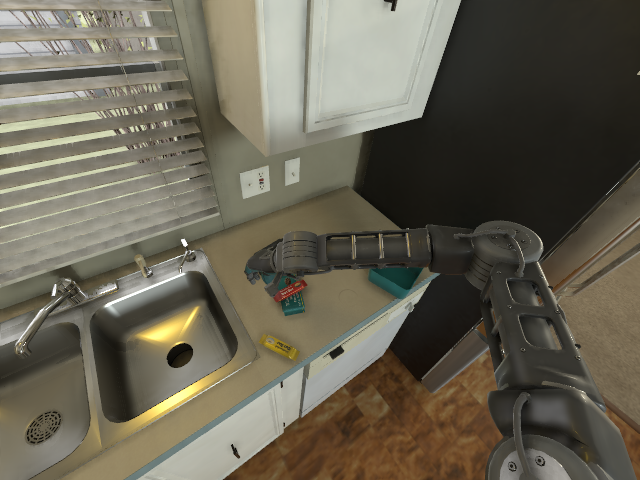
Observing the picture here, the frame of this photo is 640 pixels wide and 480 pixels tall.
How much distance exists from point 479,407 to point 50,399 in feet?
6.423

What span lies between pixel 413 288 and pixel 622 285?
2.589 meters

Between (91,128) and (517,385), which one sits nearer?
(517,385)

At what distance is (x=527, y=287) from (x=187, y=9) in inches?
36.04

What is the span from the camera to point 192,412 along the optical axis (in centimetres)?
69.7

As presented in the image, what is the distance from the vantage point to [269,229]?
1.178m

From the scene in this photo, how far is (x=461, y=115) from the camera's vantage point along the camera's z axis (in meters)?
0.874

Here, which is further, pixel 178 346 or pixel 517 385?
pixel 178 346

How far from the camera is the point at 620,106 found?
59.5cm

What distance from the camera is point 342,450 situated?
1.405m

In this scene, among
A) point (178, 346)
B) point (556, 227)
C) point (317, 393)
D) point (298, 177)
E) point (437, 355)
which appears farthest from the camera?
point (437, 355)

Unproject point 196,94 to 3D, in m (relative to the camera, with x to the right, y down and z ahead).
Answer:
(-0.350, -0.412, 0.781)

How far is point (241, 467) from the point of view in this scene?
132.8 cm

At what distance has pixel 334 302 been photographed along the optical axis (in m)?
0.953

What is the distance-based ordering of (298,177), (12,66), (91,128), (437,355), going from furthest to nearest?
(437,355) → (298,177) → (91,128) → (12,66)

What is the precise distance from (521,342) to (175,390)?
95.6 centimetres

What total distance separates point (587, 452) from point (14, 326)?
1263 millimetres

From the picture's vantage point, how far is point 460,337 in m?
1.227

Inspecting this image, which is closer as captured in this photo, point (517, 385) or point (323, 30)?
point (517, 385)

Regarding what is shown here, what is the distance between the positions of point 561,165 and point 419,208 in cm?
48.7

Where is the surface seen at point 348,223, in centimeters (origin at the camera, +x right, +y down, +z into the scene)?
(12.9, -7.4, 124.5)

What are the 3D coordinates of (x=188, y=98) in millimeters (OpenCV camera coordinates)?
(-347, -373, 728)

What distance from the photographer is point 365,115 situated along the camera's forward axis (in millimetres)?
776
